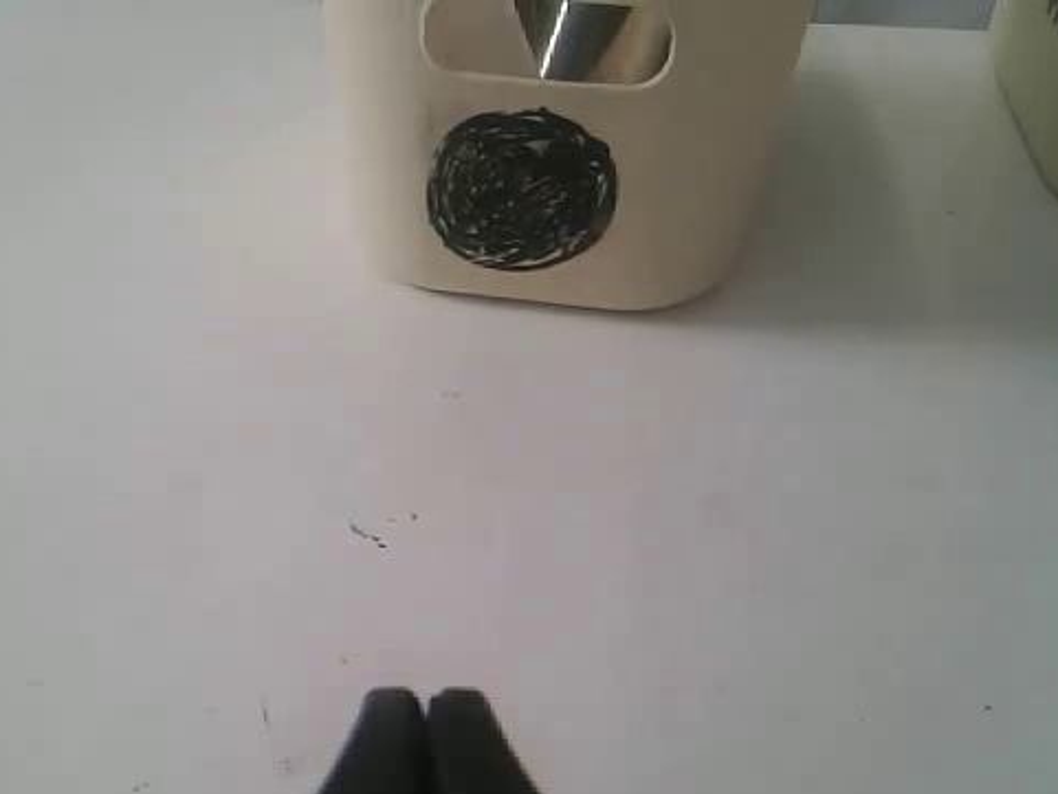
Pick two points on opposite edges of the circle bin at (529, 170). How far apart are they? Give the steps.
Physical size: about 14.8 cm
Edge pixels: (350, 155), (766, 155)
Size in the image = 766 - 350 = 416 px
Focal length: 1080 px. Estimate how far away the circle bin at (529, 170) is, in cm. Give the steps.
Depth = focal length * physical size / size in the image = 1080 * 14.8 / 416 = 38.4 cm
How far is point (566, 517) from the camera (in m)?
0.34
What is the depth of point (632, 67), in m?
0.37
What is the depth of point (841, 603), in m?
0.32
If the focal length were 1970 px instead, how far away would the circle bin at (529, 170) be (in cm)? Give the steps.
Depth = focal length * physical size / size in the image = 1970 * 14.8 / 416 = 70.1 cm
